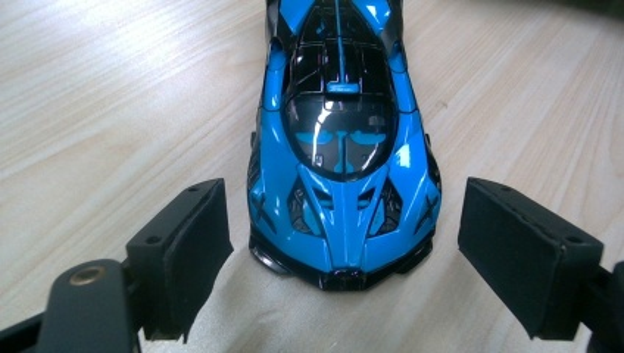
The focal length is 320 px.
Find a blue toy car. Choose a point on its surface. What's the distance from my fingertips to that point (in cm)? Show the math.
Where the fingertips would meet: at (339, 197), depth ≈ 11.4 cm
Blue toy car: at (345, 187), depth ≈ 11.2 cm
Ahead = object depth - fingertip depth = 11.2 - 11.4 = -0.2 cm
Right of the fingertips ≈ 0.2 cm
Down from the fingertips ≈ -0.4 cm
Straight-line distance = sqrt(ahead^2 + right^2 + down^2) = sqrt((-0.2)^2 + 0.2^2 + (-0.4)^2) = 0.5 cm
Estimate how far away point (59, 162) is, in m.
0.137
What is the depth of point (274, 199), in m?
0.111
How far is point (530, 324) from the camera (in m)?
0.066
